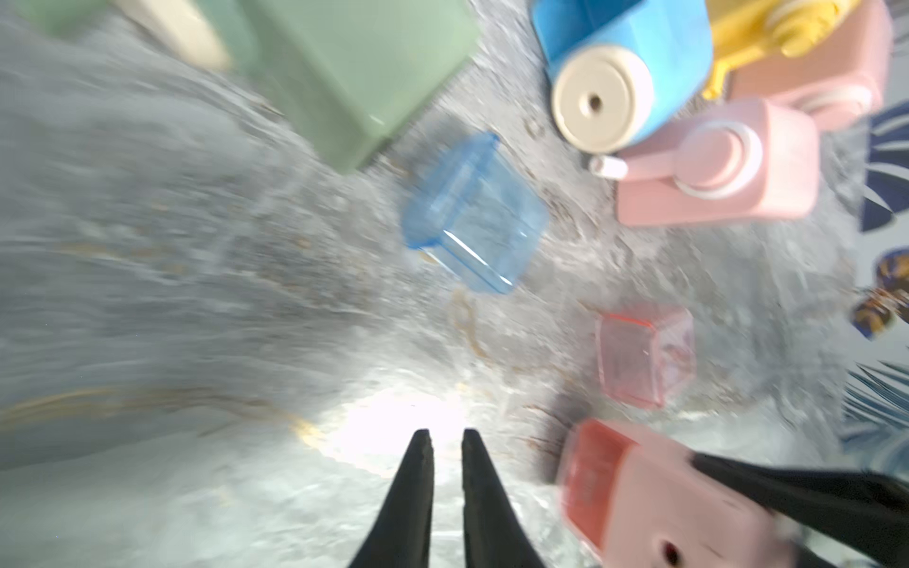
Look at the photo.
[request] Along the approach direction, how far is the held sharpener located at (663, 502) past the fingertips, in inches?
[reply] Roughly 0.7 in ahead of the tips.
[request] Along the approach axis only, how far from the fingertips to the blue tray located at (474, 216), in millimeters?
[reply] Estimated 67 mm.
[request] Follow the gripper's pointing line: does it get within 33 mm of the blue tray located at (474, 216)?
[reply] no
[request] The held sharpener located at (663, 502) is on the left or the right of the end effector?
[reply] Right, no doubt.
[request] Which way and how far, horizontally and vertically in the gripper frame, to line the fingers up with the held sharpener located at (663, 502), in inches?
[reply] The gripper should go 3.7 in right and 2.4 in down.
